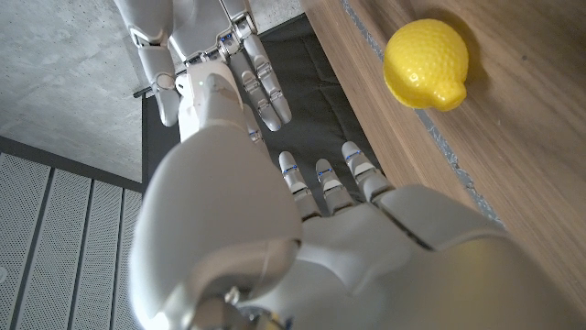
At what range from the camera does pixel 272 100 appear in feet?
0.71

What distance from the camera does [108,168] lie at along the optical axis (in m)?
1.31

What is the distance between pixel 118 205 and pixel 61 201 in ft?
0.88

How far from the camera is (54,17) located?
67.2 cm

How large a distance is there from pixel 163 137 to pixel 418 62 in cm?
87.6

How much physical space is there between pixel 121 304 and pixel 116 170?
2.458 ft

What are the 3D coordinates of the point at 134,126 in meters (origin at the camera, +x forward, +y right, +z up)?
(1.111, -0.842, 0.218)

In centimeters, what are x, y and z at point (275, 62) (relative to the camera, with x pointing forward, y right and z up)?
(76.7, -5.0, 37.2)

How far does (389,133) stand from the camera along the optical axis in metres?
0.38

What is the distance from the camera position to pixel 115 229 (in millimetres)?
1254

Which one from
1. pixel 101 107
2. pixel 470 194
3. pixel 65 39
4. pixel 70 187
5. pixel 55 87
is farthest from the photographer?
pixel 70 187

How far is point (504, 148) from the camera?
0.16 m

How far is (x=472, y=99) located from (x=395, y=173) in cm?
26.5

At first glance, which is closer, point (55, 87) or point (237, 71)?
point (237, 71)

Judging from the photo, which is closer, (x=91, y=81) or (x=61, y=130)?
(x=91, y=81)

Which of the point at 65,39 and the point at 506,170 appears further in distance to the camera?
the point at 65,39

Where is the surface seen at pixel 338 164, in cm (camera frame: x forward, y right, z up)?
(55.9, 13.7, 1.5)

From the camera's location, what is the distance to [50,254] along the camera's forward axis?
0.98 m

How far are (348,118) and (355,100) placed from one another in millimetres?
69

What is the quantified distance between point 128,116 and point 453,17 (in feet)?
4.32

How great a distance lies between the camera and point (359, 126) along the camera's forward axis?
566 millimetres

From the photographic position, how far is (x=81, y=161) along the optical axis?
1.20 m

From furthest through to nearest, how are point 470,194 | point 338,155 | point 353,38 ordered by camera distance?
point 338,155, point 353,38, point 470,194
